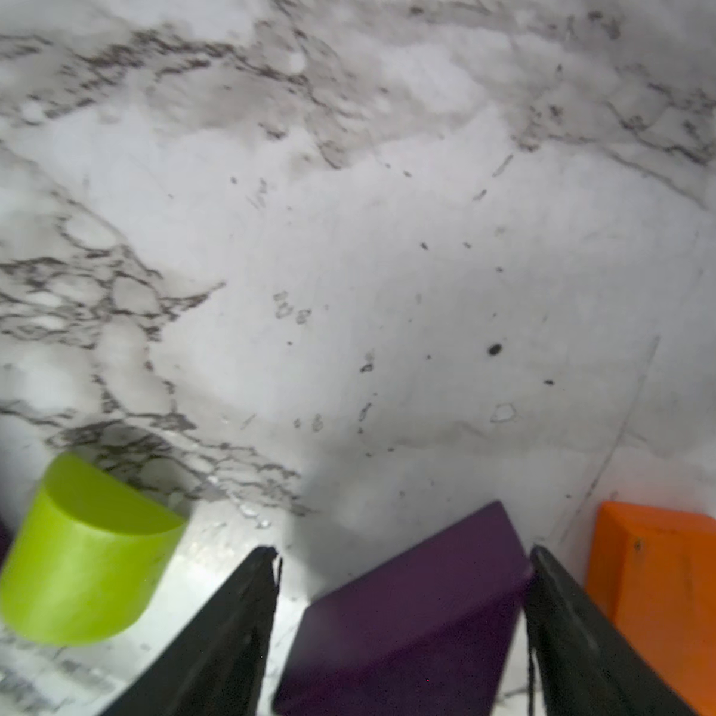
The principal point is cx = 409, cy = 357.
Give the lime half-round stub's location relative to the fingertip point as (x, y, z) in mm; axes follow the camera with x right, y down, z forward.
(-71, -9, -7)
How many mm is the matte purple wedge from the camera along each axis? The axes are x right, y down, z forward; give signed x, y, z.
(3, 52, 83)
